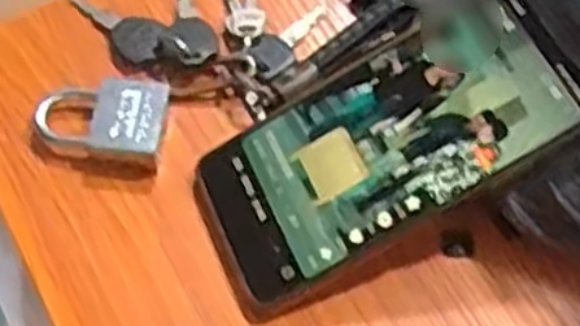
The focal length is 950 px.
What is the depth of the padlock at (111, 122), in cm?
44.1
